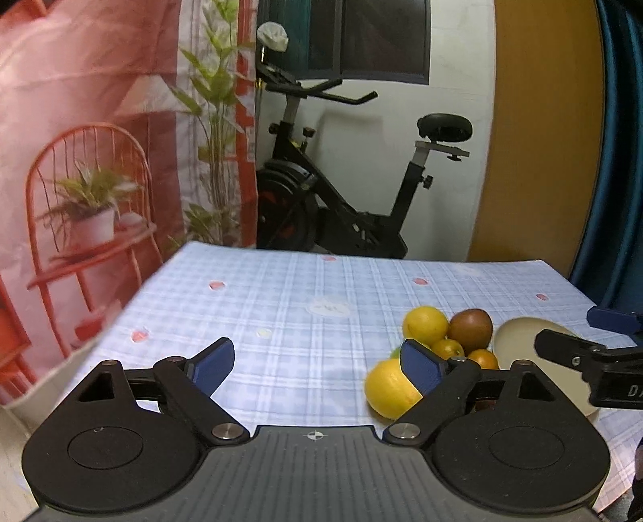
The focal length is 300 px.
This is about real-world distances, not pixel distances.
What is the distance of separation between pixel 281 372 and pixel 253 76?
3.715 ft

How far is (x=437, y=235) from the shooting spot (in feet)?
4.41

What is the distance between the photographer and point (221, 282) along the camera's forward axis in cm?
48.9

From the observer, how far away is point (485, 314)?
12.81 inches

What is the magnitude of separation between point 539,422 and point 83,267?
2.989ft

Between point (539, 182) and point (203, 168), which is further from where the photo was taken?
point (203, 168)

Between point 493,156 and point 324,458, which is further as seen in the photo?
point 493,156

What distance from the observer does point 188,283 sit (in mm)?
477

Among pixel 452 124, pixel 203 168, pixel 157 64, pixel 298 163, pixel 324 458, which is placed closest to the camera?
pixel 324 458

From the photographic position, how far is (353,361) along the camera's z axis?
340 mm

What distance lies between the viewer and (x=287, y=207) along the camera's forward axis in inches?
50.78

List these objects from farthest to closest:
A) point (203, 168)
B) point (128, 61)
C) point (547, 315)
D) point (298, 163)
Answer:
1. point (298, 163)
2. point (203, 168)
3. point (128, 61)
4. point (547, 315)

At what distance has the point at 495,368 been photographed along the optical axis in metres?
0.28

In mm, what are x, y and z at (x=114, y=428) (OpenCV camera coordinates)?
(-47, 37, 50)

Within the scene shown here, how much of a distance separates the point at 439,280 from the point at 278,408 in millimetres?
383

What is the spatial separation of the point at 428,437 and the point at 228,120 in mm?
1148

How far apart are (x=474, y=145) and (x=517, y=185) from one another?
0.65m

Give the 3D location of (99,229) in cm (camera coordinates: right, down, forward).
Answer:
(-59.7, -10.5, 66.2)

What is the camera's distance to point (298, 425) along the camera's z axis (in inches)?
10.16

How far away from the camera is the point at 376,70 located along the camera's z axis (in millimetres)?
1245

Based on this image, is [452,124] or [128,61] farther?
[452,124]

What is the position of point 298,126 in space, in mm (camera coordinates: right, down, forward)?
(-77, -608, 1188)

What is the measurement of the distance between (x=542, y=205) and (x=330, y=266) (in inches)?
22.14
